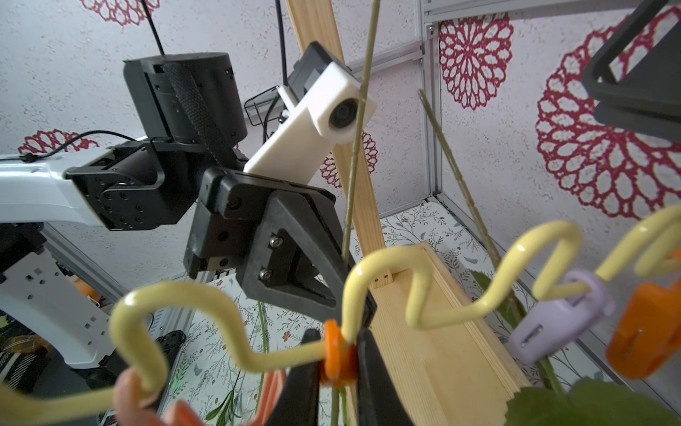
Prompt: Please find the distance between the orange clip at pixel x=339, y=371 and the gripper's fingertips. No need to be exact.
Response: Distance is 2 centimetres.

